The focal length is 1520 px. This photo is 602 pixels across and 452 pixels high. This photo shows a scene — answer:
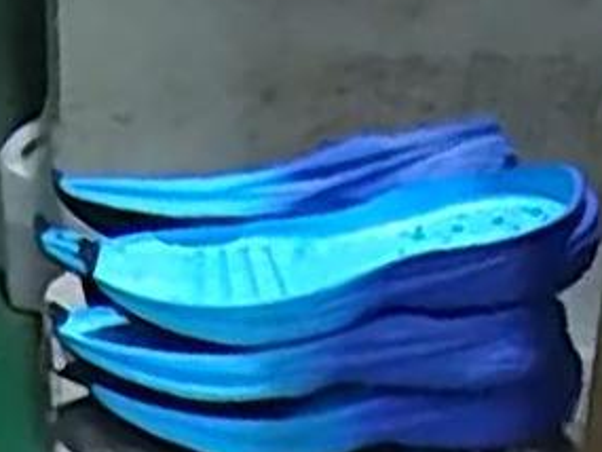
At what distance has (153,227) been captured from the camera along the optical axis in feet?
2.652

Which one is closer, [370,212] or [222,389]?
[222,389]

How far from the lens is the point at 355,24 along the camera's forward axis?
1.645 metres

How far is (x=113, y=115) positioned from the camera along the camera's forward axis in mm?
1603

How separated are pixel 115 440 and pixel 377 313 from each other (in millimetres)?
146

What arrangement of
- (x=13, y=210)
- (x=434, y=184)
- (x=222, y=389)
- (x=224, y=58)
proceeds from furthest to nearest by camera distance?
(x=13, y=210) → (x=224, y=58) → (x=434, y=184) → (x=222, y=389)

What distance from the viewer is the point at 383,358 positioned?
740 millimetres

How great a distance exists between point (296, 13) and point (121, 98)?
0.689 feet

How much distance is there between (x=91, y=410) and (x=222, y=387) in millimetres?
80

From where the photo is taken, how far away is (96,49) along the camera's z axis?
62.46 inches

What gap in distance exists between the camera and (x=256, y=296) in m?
0.755

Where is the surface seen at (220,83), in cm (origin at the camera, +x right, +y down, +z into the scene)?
(-8.5, -15.1, 161.2)

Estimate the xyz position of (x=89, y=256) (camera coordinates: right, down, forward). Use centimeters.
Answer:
(-10.6, 1.6, 76.3)

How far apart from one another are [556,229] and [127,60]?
0.894 meters

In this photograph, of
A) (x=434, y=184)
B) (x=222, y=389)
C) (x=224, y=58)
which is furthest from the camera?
(x=224, y=58)

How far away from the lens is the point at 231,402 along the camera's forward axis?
0.733 metres

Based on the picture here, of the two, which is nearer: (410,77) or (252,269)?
(252,269)

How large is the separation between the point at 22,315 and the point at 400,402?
1500 mm

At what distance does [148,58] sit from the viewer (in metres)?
1.574

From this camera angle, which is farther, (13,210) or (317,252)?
(13,210)

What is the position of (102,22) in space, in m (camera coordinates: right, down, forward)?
(-0.204, -0.210, 1.555)

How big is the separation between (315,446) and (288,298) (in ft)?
0.245

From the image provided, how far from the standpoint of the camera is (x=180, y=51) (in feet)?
5.209
